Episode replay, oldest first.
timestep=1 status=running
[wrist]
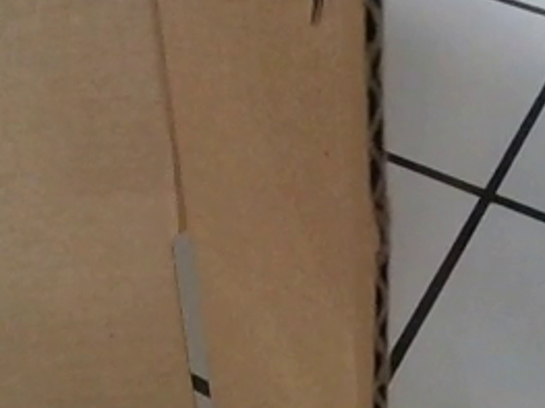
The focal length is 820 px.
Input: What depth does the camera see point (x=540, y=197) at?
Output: 25.8 cm
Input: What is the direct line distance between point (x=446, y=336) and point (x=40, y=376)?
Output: 11.6 cm
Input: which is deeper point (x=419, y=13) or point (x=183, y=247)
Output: Point (x=419, y=13)
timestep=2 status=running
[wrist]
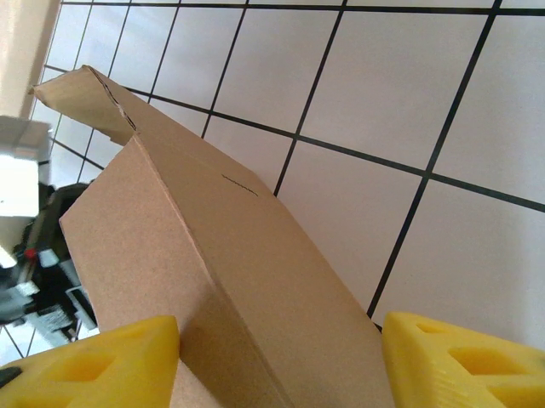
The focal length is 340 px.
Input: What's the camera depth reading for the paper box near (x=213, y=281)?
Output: 9.4 cm
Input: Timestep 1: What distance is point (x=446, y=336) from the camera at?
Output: 22.8 cm
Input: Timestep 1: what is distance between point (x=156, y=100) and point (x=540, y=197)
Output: 15.9 cm
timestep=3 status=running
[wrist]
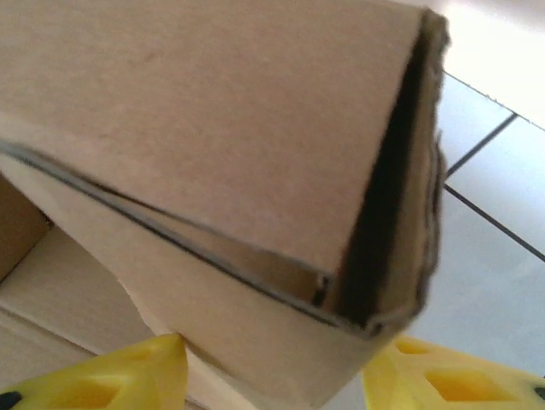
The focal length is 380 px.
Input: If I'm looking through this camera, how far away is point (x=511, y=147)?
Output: 25.8 cm
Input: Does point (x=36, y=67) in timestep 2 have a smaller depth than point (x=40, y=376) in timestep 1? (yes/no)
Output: No
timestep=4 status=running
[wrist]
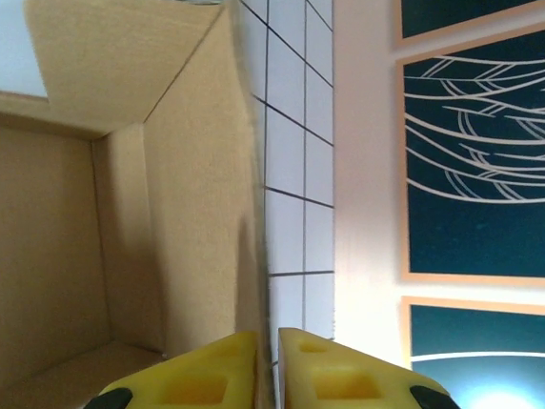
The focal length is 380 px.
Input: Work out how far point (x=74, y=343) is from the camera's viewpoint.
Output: 23.3 cm
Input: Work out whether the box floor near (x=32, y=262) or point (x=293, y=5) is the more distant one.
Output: Point (x=293, y=5)
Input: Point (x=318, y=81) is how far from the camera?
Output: 57.8 cm
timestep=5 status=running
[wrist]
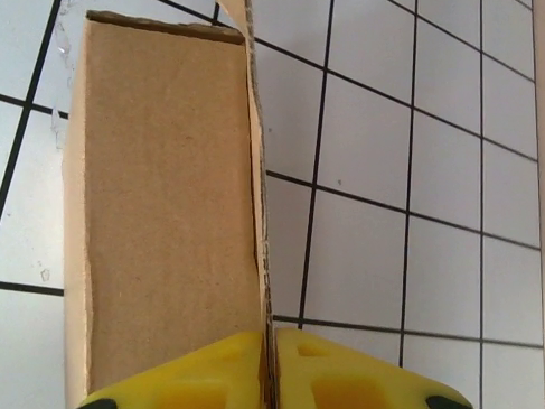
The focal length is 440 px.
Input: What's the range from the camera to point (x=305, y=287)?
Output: 32.4 cm
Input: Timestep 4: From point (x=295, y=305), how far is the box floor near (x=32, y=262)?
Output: 32.6 cm
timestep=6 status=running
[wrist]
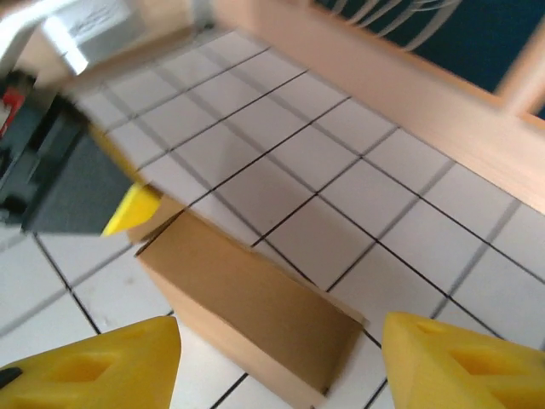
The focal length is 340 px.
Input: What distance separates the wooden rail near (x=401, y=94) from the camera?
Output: 50.2 cm
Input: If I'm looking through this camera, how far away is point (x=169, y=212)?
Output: 23.3 cm
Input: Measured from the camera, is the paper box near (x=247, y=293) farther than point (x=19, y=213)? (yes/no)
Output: Yes
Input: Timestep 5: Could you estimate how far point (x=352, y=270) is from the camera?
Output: 34.8 cm
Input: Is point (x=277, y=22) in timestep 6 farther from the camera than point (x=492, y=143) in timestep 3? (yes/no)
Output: Yes
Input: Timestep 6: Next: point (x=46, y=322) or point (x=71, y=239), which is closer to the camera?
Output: Point (x=46, y=322)
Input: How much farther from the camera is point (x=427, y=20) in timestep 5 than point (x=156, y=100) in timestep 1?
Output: 30.0 cm
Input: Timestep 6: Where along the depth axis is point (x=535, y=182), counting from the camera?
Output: 43.3 cm
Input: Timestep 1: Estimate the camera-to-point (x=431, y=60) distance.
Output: 30.3 cm
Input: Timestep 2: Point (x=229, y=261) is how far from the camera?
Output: 10.9 cm
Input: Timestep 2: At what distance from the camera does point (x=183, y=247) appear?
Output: 10.0 cm
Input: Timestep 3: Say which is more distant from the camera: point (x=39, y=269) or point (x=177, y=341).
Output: Point (x=39, y=269)
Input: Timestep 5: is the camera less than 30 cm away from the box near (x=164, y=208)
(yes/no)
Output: Yes
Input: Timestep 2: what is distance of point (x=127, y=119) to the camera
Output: 12.9 cm
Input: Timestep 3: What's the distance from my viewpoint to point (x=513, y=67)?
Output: 26.5 cm
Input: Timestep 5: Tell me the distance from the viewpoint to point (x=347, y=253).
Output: 34.8 cm
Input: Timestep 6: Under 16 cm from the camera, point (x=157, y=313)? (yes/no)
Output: No
